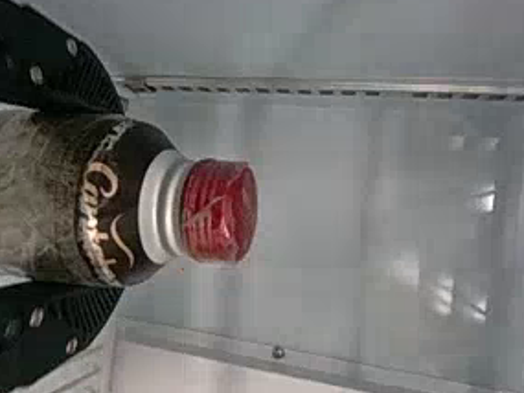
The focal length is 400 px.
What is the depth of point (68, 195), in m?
0.139
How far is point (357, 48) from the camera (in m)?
0.199
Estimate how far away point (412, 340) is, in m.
0.261
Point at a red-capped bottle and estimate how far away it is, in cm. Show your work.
Pixel: (67, 199)
Edge pixels: (84, 283), (94, 116)
Apparent size = sqrt((94 - 84)^2 + (283 - 116)^2) = 167 px
Physical size: about 6.3 cm
Depth = focal length * physical size / apparent size = 400 * 6.3 / 167 = 15.1 cm
